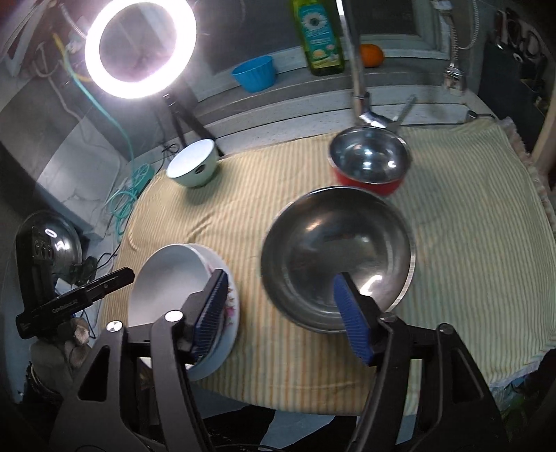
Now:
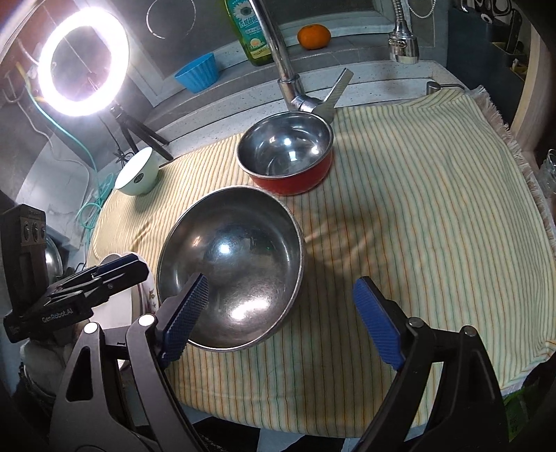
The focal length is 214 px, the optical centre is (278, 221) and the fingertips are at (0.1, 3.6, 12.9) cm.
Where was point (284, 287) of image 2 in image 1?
[385, 276]
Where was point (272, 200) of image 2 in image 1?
[378, 200]
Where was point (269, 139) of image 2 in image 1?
[354, 149]
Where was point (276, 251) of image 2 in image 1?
[376, 246]
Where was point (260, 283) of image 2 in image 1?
[362, 274]
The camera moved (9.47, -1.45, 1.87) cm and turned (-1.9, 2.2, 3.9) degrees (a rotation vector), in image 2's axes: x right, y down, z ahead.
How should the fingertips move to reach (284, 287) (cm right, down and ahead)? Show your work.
Match in image 1: (385, 276)
Lens distortion: too large to triangulate
Depth by eye ≈ 17.1 cm
Right of the camera ≈ 0.4 cm
Down from the camera ≈ 5.5 cm
From the fingertips = (right, down, depth) - fingertips = (0.4, 5.5, 17.1) - (0.1, 3.6, 12.9) = (0.3, 1.9, 4.2) cm
Between the fingers? no
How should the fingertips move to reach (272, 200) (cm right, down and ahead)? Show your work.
Match in image 1: (378, 200)
Lens distortion: too large to triangulate
Depth by eye ≈ 17.3 cm
Right of the camera = (x - centre x) × depth / focal length = (272 - 278) × 17.3 / 214 = -0.5 cm
Down from the camera = (y - centre y) × depth / focal length = (200 - 221) × 17.3 / 214 = -1.7 cm
From the fingertips = (right, down, depth) - fingertips = (-0.5, -1.7, 17.3) - (0.1, 3.6, 12.9) = (-0.6, -5.3, 4.4) cm
Between the fingers? no
